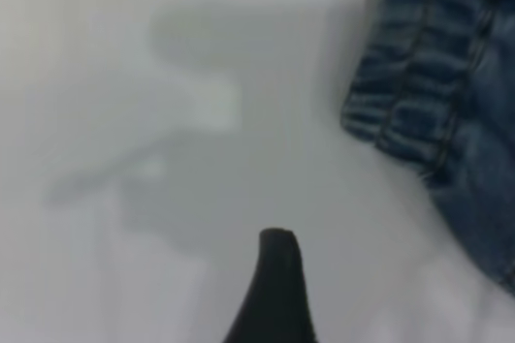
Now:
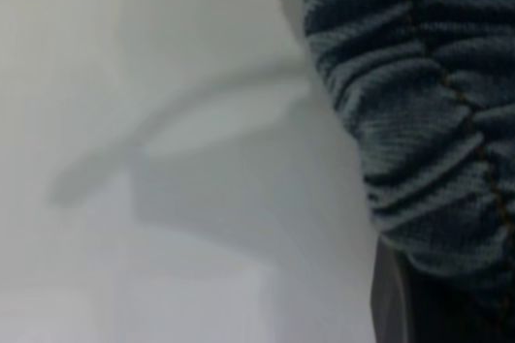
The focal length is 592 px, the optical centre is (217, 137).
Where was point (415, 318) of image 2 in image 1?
on the gripper
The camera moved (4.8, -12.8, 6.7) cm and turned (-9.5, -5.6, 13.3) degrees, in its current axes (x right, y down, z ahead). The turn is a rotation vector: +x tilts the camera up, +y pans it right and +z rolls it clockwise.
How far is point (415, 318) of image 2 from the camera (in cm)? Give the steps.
In image 1: it moves with the camera, so can't triangulate
Estimated depth ≈ 9.3 cm
